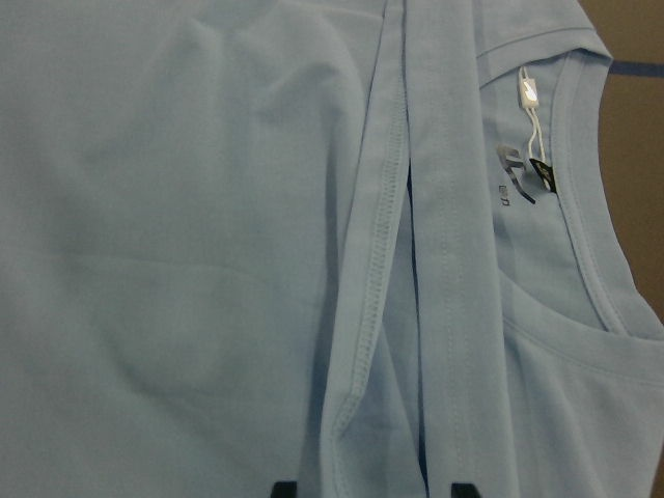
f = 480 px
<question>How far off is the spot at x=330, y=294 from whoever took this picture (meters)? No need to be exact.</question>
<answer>0.21 m</answer>
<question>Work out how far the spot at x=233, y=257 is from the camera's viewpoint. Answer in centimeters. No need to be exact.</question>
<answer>21 cm</answer>
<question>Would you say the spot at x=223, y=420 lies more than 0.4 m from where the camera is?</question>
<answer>no</answer>
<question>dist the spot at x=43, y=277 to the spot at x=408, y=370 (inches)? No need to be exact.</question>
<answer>6 in</answer>
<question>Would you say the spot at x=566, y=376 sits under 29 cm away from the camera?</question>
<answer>yes</answer>
